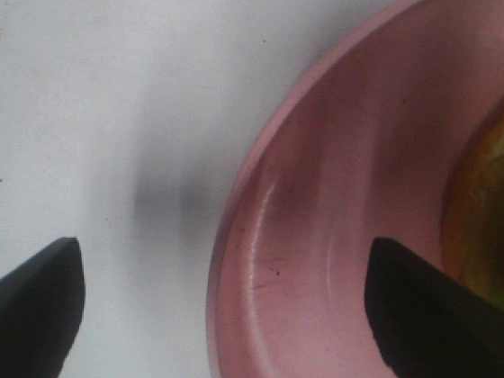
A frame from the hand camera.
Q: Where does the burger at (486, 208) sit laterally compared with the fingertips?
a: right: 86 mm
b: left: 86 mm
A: a
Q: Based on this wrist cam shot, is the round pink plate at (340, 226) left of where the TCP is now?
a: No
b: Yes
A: a
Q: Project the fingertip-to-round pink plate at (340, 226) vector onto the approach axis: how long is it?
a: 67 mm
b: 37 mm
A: b
